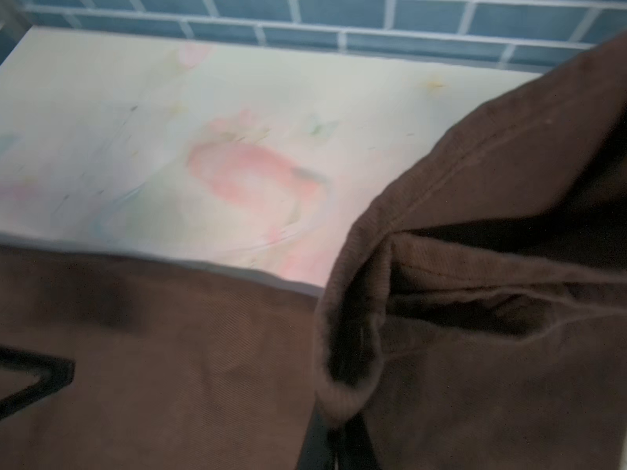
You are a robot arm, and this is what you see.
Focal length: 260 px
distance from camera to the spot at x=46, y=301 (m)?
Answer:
~0.287 m
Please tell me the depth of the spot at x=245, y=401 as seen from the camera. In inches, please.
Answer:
~8.9 in
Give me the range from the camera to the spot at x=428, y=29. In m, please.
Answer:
~0.320 m
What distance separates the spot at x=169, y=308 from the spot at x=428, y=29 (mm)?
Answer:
~415 mm
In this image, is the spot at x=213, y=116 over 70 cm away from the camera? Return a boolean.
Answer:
false
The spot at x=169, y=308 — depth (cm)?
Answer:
~26.0 cm
